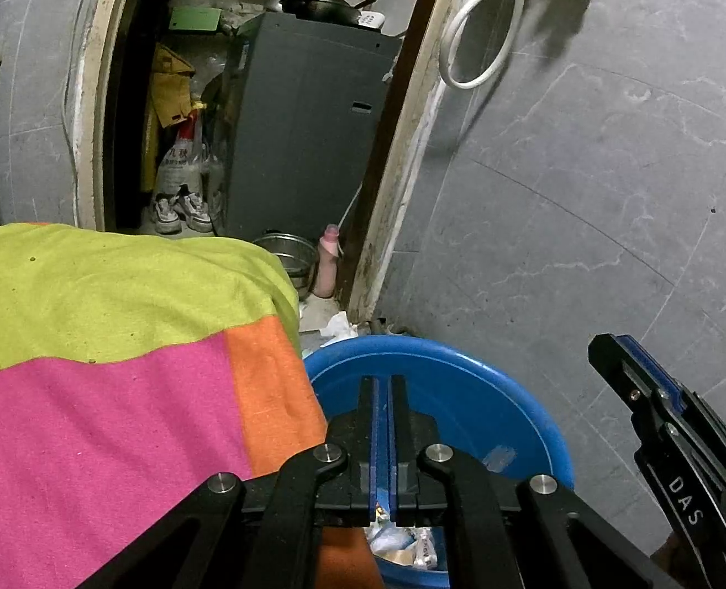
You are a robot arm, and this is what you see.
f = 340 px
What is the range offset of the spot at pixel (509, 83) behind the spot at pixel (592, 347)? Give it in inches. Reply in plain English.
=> Depth difference is 17.6 inches.
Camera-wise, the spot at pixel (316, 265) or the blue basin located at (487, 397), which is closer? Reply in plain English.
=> The blue basin located at (487, 397) is nearer.
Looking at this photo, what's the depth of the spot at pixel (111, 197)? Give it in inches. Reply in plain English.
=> About 23.5 inches from the camera.
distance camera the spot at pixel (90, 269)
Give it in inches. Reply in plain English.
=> 6.6 inches.
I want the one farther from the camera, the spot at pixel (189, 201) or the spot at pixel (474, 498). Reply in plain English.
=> That's the spot at pixel (189, 201).
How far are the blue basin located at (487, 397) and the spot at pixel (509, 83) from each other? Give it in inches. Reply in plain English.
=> Best guess: 25.7 inches.
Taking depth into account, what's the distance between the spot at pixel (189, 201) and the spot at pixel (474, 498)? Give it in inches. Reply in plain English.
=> Just about 57.7 inches.
